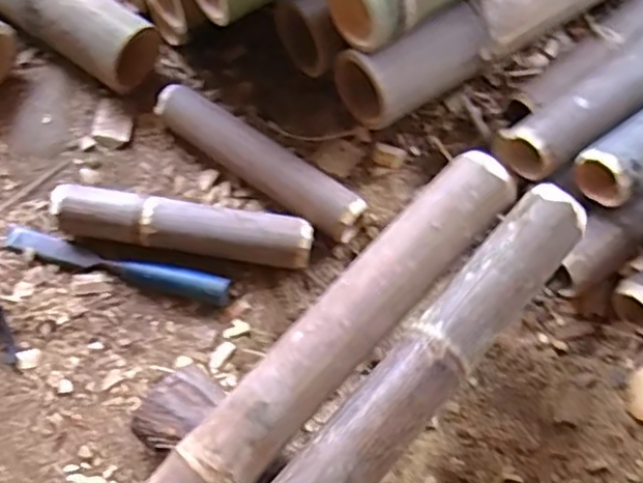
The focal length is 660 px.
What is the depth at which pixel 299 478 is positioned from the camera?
0.46 meters

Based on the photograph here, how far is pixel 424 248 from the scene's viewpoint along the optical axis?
516mm

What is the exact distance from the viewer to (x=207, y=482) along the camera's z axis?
0.46 metres

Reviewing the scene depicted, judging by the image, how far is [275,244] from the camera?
23.94 inches

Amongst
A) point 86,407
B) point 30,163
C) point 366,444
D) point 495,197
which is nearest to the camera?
point 366,444

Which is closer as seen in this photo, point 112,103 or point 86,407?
point 86,407

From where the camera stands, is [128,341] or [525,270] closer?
[525,270]

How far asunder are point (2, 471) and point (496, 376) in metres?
0.45

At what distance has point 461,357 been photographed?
1.598ft

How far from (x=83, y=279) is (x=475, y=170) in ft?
1.24

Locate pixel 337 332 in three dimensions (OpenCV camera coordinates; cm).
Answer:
(1.2, 6.7, 49.1)

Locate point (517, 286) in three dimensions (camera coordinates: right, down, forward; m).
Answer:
(0.149, 0.034, 0.505)

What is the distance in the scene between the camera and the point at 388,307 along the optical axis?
50.7cm

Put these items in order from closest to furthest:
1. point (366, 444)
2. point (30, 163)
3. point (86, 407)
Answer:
point (366, 444) < point (86, 407) < point (30, 163)

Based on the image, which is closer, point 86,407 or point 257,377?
point 257,377

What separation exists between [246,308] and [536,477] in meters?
0.30

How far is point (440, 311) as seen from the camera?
1.636ft

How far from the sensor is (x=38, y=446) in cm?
58.2

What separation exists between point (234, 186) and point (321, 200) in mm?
104

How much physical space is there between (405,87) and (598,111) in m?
0.18

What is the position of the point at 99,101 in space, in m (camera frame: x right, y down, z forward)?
(-0.238, -0.151, 0.714)

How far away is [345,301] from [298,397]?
0.259 feet

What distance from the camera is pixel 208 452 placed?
0.47 m
